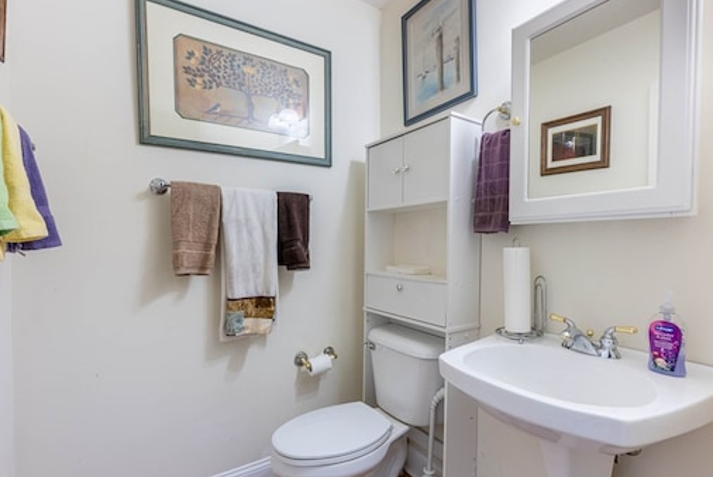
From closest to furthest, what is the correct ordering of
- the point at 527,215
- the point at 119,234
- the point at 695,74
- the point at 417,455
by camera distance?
1. the point at 695,74
2. the point at 527,215
3. the point at 119,234
4. the point at 417,455

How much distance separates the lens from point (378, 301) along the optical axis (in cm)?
163

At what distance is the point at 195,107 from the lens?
4.84 ft

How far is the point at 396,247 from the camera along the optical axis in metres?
1.82

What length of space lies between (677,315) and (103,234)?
5.95 feet

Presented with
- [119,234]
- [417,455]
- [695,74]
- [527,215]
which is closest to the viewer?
[695,74]

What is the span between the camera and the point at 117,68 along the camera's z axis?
1.36 meters

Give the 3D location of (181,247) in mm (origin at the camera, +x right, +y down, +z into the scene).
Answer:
(-644, 38, 1338)

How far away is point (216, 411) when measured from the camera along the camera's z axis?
1501 mm

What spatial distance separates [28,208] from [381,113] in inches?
61.1

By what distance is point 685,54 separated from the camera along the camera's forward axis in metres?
0.83

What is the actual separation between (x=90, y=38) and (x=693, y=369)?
2.10 metres

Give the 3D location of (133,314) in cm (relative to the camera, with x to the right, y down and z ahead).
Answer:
(-84, 29, 137)

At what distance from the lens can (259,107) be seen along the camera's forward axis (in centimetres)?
160

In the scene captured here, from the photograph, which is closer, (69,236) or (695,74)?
(695,74)

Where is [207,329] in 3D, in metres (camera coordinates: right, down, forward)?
(-0.62, 0.38, 1.49)

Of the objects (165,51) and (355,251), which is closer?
(165,51)

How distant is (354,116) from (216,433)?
162 centimetres

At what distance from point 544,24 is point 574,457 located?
1260mm

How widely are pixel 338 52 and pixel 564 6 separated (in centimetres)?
108

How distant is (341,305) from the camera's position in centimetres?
180

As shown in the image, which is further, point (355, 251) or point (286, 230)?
point (355, 251)

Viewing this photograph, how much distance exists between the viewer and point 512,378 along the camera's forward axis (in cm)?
106
